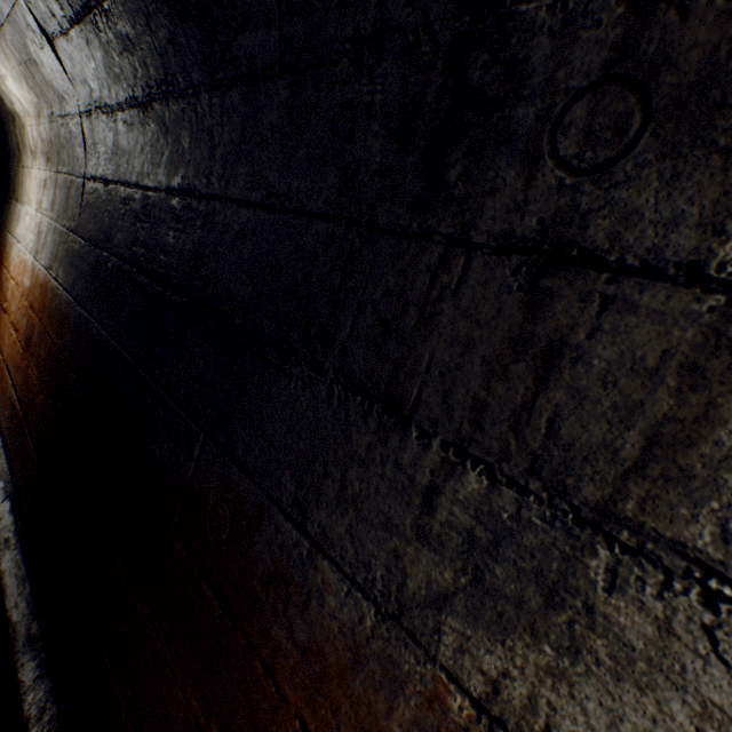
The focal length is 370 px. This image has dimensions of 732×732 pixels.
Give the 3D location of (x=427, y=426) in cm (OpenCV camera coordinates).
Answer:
(11, 11, 65)

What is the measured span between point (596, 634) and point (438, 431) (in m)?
0.33

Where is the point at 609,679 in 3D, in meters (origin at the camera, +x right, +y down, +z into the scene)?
(0.31, 0.39, 0.46)

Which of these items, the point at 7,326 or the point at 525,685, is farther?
the point at 7,326

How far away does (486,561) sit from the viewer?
564 mm

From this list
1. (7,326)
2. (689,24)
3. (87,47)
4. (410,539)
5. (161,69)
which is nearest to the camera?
(689,24)

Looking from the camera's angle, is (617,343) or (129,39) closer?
(617,343)

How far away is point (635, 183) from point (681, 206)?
6cm

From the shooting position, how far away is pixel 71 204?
234cm

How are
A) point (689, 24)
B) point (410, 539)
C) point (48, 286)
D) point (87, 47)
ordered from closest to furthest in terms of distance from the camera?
point (689, 24), point (410, 539), point (87, 47), point (48, 286)

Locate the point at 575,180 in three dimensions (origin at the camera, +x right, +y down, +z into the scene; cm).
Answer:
(29, -26, 51)

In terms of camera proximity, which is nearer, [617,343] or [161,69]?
[617,343]

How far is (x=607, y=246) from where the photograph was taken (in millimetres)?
493

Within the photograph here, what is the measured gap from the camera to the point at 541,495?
53 cm

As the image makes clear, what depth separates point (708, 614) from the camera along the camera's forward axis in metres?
0.41

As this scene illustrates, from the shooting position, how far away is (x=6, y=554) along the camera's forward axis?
2.13 metres

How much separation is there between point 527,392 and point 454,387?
0.39 ft

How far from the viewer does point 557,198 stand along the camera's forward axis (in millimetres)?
529

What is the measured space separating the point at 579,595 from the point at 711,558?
16 cm

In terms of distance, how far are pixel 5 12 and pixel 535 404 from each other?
3.29m

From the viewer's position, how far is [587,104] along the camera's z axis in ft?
1.63

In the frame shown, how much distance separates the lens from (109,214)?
6.10 feet

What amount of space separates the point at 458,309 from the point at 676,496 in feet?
1.26
